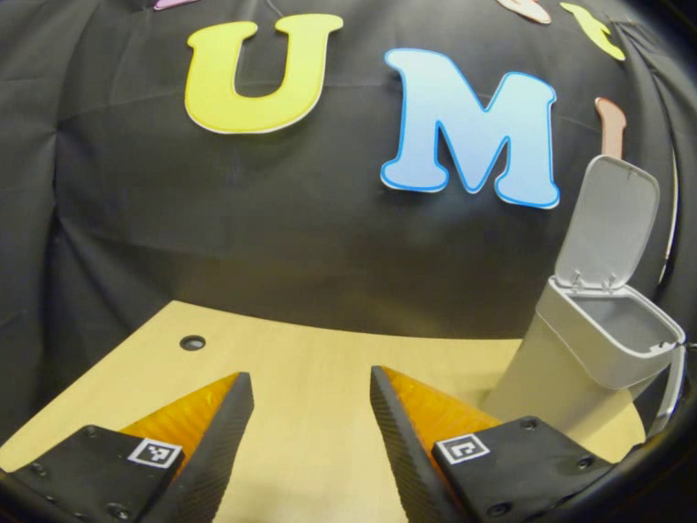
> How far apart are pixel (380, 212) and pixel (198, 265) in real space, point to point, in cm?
about 42.3 cm
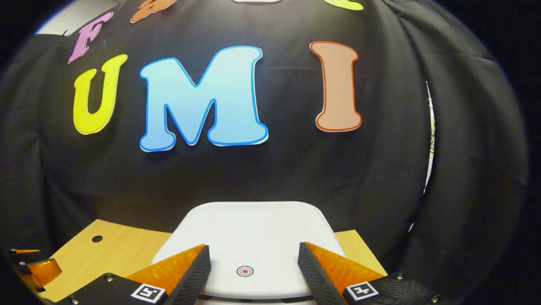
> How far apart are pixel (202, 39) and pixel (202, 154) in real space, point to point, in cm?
about 37.7 cm
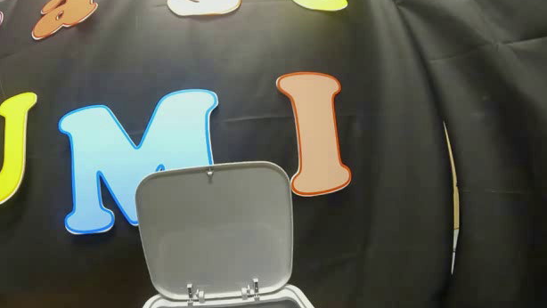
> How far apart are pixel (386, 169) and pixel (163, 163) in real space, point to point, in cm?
about 48.9 cm
